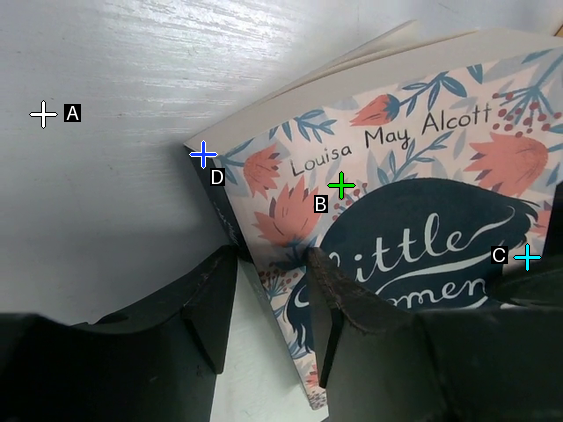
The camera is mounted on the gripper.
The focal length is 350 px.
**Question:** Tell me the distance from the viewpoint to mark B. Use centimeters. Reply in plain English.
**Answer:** The depth is 13.7 centimeters.

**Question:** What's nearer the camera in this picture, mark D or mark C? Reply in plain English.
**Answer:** Should be mark D.

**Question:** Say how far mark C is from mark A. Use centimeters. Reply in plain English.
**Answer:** Close to 20.3 centimeters.

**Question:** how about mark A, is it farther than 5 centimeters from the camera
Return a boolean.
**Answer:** true

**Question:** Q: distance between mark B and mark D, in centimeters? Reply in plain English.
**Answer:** Roughly 5.6 centimeters in a straight line.

